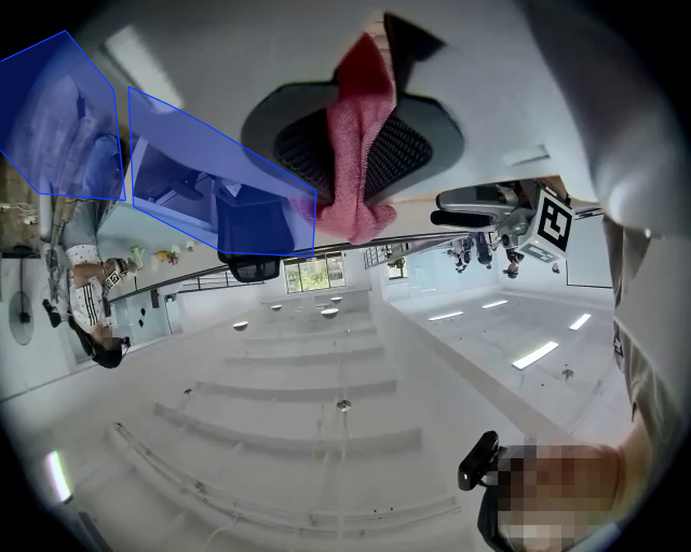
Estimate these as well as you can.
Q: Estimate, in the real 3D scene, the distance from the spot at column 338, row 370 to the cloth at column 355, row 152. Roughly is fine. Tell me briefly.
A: ~15ft
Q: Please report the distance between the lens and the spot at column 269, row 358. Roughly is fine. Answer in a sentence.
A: Its depth is about 15ft.
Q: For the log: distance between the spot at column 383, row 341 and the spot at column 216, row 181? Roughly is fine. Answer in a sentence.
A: I get 17ft.
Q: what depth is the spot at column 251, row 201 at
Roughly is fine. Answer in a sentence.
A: I'd estimate 3ft.
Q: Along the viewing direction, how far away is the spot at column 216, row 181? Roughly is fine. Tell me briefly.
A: Approximately 2ft.
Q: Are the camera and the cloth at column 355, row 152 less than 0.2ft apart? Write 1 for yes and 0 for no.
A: 0
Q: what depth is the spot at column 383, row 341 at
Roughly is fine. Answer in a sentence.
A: Its depth is about 16ft.
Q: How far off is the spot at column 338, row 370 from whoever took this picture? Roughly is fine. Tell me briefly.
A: Roughly 13ft from the viewpoint.
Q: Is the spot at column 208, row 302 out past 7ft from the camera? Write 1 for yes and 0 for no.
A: 1
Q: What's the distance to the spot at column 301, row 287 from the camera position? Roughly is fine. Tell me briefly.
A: Depth: 22ft.
